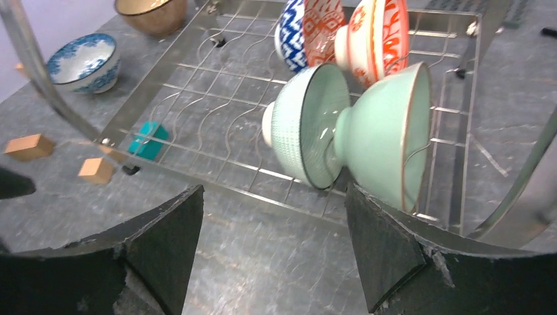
- Can you tell me which is farther away, the teal block @ (x=146, y=143) or the blue-and-white bowl @ (x=291, y=32)?
= teal block
- Can you tell me which is farther away, the red-and-white bowl @ (x=376, y=35) or the point at (x=531, y=157)?
= red-and-white bowl @ (x=376, y=35)
- Can you tell me which is farther away, the point at (x=506, y=197) or the point at (x=230, y=198)?
= point at (x=230, y=198)
- Can you tell me which is farther away, the point at (x=334, y=156) or the point at (x=234, y=179)?
= point at (x=234, y=179)
- Can you tell me which is farther away, the point at (x=287, y=45) or the point at (x=131, y=157)?
= point at (x=131, y=157)
